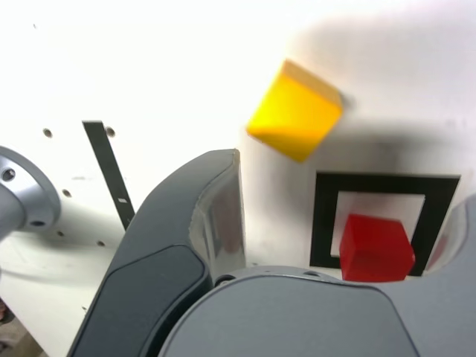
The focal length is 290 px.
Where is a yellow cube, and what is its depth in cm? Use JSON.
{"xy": [300, 109], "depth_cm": 15.7}
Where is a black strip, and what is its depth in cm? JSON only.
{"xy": [94, 128], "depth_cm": 24.2}
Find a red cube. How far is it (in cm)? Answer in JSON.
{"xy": [375, 249], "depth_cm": 20.2}
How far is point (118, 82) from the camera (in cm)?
21.5
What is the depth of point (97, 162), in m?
0.262
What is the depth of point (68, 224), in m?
0.319
